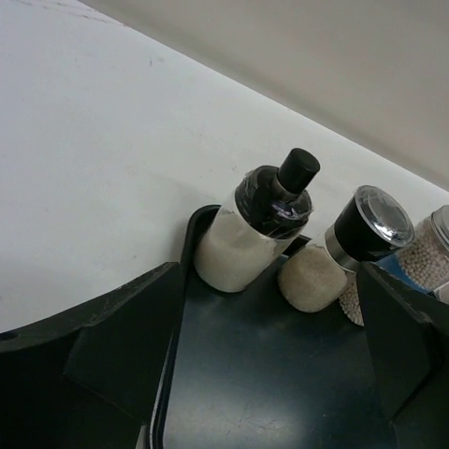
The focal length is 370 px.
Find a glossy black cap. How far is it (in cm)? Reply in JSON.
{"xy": [299, 167], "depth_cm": 25.2}
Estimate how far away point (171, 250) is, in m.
0.328
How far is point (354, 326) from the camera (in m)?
0.391
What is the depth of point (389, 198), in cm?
31.7
